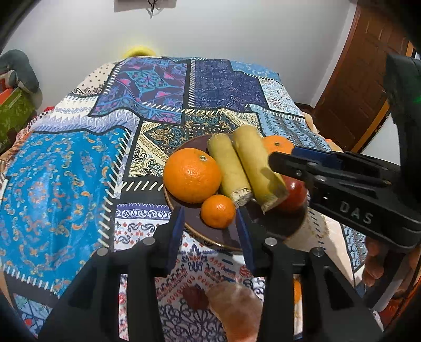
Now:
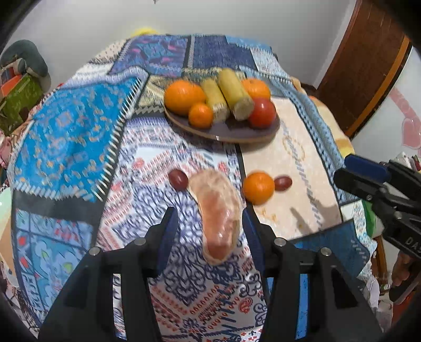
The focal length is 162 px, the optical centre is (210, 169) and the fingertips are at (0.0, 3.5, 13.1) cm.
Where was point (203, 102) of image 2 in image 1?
[220, 192]
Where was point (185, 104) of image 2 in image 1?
[194, 194]
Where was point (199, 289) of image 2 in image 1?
out of view
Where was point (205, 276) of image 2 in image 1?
out of view
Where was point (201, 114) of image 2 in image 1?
[220, 214]
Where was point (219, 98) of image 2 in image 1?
[240, 179]
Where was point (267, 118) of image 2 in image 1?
[298, 202]
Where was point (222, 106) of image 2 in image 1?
[246, 193]
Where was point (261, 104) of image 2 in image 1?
[292, 183]
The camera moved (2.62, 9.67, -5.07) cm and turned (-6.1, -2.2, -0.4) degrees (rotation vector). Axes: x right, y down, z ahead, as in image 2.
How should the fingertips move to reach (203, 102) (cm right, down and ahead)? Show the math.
In image 1: (220, 192)
Lens distortion: small
Without the rotation = (220, 192) rotated by (6.1, 2.2, 0.4) degrees = (226, 175)
Shift in y = 175 − 102 = 73 px
Pixels from centre = 175 − 169 = 6 px
Depth = (focal length × move down − pixels from centre × move ahead) ÷ shift = (162 × 9.67 − 6 × (-5.07)) ÷ 73 = (1566.54 − (-30.42)) ÷ 73 = 1596.96 ÷ 73 = 21.9 cm
Right of the camera ≈ -1.1 cm
Down from the camera ≈ -9.6 cm
From the fingertips = (right, down, depth) − fingertips = (-1.1, -9.6, 21.9) − (0.0, 3.5, 13.1) = (-1.1, -13.1, 8.8) cm
If I closed now, would that point be between the fingertips? no
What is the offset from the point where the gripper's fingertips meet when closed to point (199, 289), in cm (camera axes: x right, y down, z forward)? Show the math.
In image 1: out of view, so can't triangulate
Depth ≈ 11.8 cm
Right of the camera ≈ -1.1 cm
Down from the camera ≈ 10.9 cm
From the fingertips = (right, down, depth) − fingertips = (-1.1, 10.9, 11.8) − (0.0, 3.5, 13.1) = (-1.1, 7.4, -1.3) cm
If I closed now, would that point be between the fingertips? no
